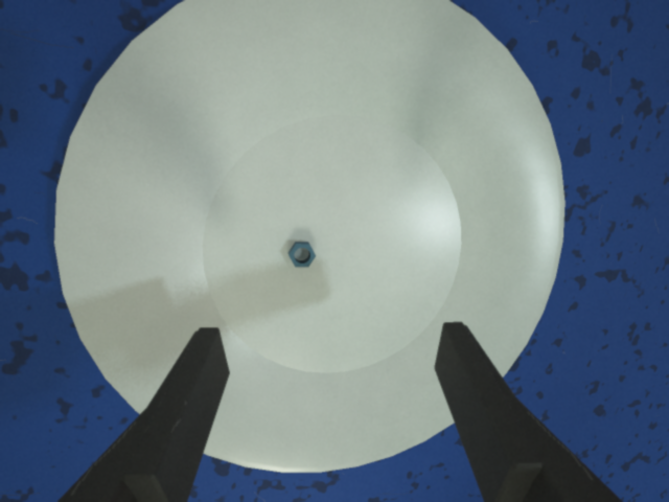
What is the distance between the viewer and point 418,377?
0.150m

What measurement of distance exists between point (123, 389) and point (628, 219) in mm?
249

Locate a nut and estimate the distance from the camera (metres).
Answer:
(305, 261), 0.128 metres

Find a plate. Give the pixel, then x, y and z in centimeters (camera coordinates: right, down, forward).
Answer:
(330, 166), at (-0.1, -3.4, 12.5)

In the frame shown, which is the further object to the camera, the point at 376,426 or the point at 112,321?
the point at 376,426

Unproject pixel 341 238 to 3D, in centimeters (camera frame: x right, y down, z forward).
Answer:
(0.3, -0.5, 13.3)

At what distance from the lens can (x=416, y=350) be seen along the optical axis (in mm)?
151

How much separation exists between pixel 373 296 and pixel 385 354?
31 millimetres

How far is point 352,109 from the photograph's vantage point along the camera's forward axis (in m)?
0.121

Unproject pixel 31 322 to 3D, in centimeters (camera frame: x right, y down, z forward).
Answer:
(-11.6, 2.8, 12.0)

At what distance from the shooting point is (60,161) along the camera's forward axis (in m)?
0.110

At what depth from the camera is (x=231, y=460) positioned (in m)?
0.133

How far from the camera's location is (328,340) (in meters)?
0.143

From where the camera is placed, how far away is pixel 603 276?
0.171 meters

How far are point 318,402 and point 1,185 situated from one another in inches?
5.75

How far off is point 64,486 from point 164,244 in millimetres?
122

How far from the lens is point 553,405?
18.6cm

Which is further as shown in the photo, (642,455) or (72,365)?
(642,455)

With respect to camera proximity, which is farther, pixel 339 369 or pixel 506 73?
pixel 339 369
